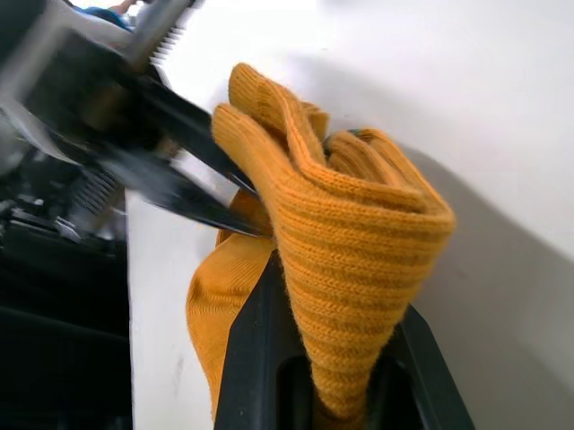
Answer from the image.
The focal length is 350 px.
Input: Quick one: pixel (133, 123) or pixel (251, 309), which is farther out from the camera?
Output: pixel (133, 123)
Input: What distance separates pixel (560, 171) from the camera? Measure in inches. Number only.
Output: 3.4
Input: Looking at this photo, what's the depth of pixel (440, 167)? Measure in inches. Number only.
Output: 4.3
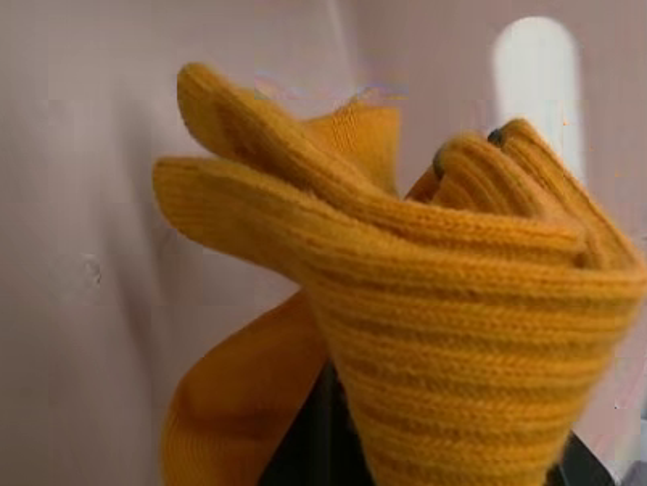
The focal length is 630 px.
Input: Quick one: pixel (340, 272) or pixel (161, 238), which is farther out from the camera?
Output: pixel (161, 238)
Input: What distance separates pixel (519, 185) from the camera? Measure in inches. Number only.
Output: 2.7
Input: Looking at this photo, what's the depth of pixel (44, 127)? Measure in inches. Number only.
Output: 5.3
